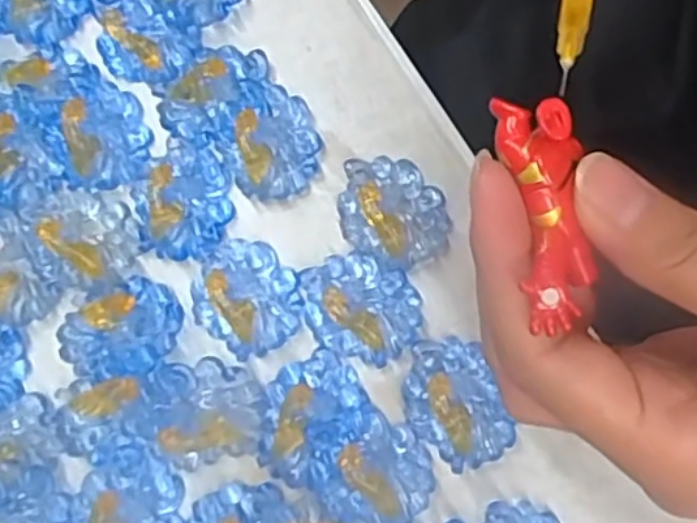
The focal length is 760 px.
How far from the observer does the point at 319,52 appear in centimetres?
25.0

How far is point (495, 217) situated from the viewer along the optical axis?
0.148 meters

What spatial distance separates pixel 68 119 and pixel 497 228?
152 mm

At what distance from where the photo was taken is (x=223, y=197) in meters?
0.247

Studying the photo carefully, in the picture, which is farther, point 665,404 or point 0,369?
point 0,369

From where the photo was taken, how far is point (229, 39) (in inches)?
10.05

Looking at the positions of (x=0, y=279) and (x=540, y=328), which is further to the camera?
(x=0, y=279)

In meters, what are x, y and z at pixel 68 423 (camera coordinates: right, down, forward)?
(-0.081, 0.046, 0.238)

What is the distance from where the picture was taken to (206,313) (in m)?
0.240

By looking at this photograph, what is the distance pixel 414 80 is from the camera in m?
0.245

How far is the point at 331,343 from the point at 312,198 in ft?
0.152

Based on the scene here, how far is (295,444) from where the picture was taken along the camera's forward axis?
226mm

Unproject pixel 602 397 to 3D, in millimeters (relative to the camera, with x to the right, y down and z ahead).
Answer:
(49, 26, 145)

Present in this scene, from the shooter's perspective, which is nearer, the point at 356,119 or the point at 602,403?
the point at 602,403

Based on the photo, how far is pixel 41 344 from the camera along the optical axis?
25.0 centimetres

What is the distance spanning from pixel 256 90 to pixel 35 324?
99 mm

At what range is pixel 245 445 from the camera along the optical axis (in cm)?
23.2

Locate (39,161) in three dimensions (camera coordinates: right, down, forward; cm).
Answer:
(-9.9, -3.3, 25.6)

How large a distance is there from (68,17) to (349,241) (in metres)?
0.127

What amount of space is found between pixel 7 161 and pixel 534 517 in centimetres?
19.4

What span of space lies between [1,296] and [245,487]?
0.095m
